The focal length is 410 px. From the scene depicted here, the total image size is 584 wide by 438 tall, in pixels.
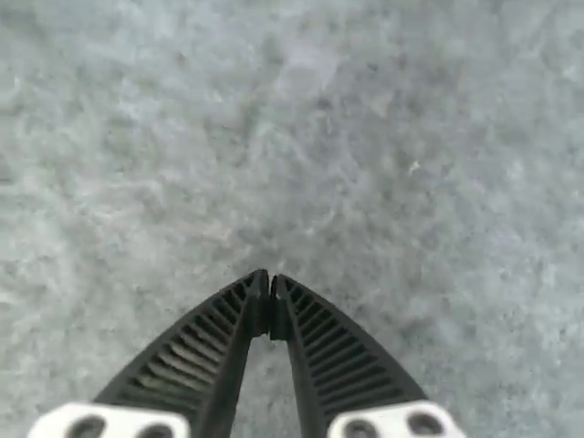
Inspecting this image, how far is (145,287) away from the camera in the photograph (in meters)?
0.133

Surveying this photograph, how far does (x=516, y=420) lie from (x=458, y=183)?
3.22 inches

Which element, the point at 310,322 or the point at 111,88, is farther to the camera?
the point at 111,88

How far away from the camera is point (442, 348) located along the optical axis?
0.454 ft

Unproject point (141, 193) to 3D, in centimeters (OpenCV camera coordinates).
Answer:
(-5.2, -0.8, 13.6)

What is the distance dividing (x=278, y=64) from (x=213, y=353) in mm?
98

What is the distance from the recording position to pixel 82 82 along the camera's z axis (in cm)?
13.8

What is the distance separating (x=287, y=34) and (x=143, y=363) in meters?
0.114

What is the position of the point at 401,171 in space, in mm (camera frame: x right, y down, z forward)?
(35, -17, 143)

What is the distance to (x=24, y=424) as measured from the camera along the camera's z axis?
0.128 metres

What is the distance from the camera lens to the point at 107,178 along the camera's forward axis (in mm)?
136

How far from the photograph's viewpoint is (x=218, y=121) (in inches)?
5.51

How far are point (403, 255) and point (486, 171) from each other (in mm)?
42

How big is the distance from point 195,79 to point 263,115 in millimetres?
26

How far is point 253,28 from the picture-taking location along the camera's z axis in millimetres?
144

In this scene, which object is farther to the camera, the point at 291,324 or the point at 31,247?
the point at 31,247

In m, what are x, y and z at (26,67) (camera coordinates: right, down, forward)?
(-0.092, -0.051, 0.137)

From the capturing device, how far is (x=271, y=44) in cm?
14.3

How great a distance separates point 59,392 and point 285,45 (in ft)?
0.444

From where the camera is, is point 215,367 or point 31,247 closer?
point 215,367

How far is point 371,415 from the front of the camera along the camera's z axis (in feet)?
0.244
